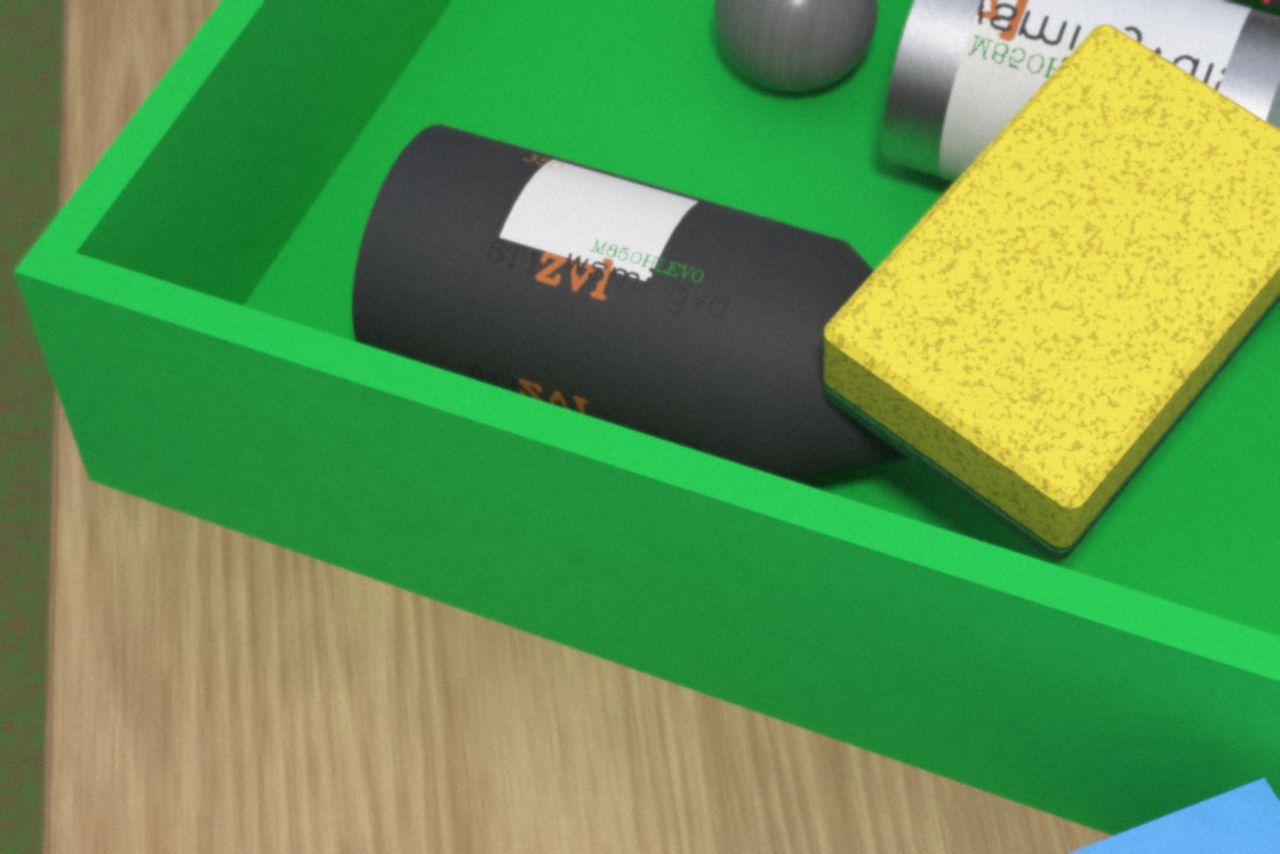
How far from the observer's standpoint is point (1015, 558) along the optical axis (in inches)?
18.10

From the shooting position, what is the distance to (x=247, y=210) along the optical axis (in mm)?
587

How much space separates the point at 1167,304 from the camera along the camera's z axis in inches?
19.29

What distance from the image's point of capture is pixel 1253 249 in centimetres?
49.4

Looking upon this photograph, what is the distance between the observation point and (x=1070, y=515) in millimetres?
477

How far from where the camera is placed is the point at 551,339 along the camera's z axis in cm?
53.2

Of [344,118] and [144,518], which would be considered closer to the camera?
[144,518]

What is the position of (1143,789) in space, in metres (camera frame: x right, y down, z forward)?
(0.102, 0.073, 0.488)

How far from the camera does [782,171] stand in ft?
2.043

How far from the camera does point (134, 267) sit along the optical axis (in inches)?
21.35

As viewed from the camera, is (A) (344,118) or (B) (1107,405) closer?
(B) (1107,405)

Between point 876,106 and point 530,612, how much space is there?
0.183 metres

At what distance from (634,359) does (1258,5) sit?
23.5 centimetres

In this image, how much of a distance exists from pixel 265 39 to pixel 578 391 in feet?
0.383

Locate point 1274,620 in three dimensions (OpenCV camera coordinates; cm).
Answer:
(14.1, 4.3, 53.4)

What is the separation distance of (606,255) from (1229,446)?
6.11 inches

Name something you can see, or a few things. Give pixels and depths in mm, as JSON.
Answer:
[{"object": "sponge", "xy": [1069, 292], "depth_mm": 492}]

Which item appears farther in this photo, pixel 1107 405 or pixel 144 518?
pixel 144 518
